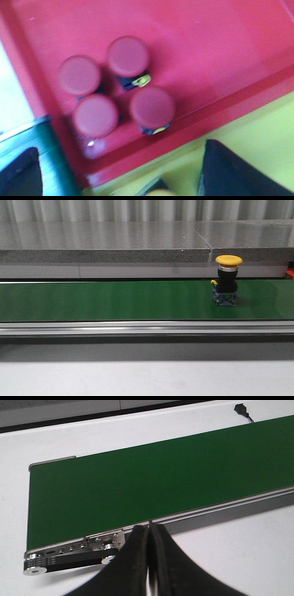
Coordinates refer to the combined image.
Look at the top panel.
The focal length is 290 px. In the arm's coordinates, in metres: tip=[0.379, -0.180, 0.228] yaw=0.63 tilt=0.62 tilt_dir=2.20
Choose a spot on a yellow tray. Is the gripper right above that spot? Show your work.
Yellow tray: pixel (265, 135)
Where the gripper would land: (126, 165)
Gap right in the picture ≈ 0.149 m
Gap up in the picture ≈ 0.028 m
Picture right, in the arm's axes = (cos(yaw), sin(yaw)) = (cos(0.63), sin(0.63)) = (0.808, 0.589)
Picture up, in the arm's axes = (-sin(yaw), cos(yaw)) = (-0.589, 0.808)
Move = gap right × picture right + gap up × picture up = 0.149 × (0.808, 0.589) + 0.028 × (-0.589, 0.808) = (0.104, 0.110) m
Target = tip + move = (0.379, -0.180) + (0.104, 0.110) = (0.483, -0.070) m
Distance to move = √(0.104² + 0.110²) = 0.151 m
Lined up (within 0.02 m)? 0.151 ≥ 0.02, so no
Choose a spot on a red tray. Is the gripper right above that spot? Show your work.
Red tray: pixel (216, 26)
Where the gripper would land: (126, 165)
Gap right in the picture ≈ 0.107 m
Gap up in the picture ≈ 0.151 m
Picture right, in the arm's axes = (cos(yaw), sin(yaw)) = (cos(0.63), sin(0.63)) = (0.808, 0.589)
Picture up, in the arm's axes = (-sin(yaw), cos(yaw)) = (-0.589, 0.808)
Move = gap right × picture right + gap up × picture up = 0.107 × (0.808, 0.589) + 0.151 × (-0.589, 0.808) = (-0.002, 0.185) m
Target = tip + move = (0.379, -0.180) + (-0.002, 0.185) = (0.377, 0.005) m
Distance to move = √((-0.002)² + 0.185²) = 0.185 m
Lined up (within 0.02 m)? 0.185 ≥ 0.02, so no
